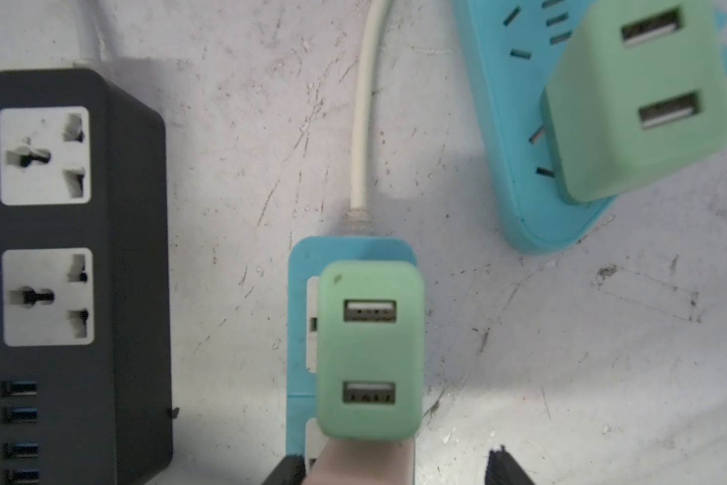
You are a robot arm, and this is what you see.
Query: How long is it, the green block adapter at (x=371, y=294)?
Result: Approx. 4.0 centimeters.
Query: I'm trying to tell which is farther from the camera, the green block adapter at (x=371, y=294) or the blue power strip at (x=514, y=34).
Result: The blue power strip.
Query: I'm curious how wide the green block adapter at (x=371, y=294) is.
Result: Approx. 2.5 centimeters.
